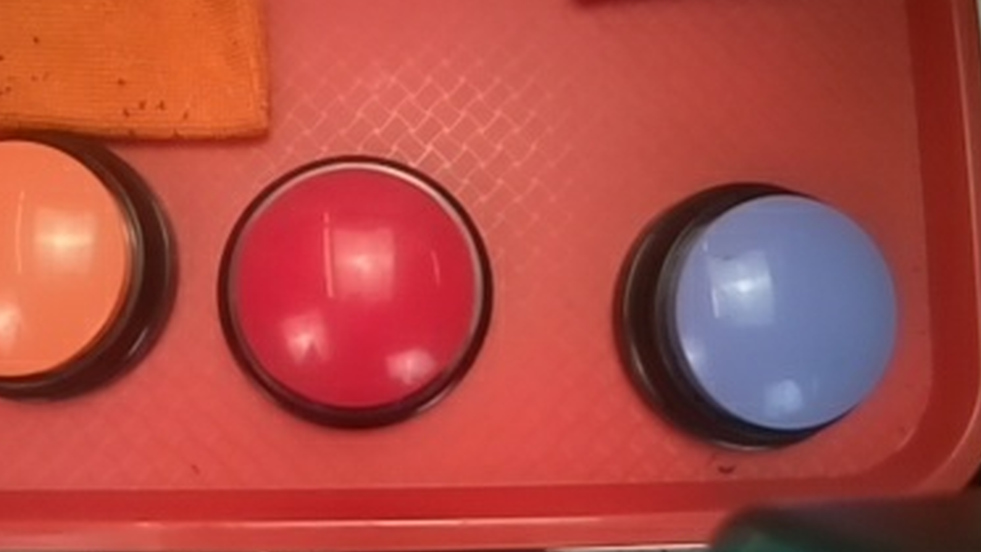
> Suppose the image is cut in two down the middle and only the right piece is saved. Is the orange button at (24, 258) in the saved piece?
no
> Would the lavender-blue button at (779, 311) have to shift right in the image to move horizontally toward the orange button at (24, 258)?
no
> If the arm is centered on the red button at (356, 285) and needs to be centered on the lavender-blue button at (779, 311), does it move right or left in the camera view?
right
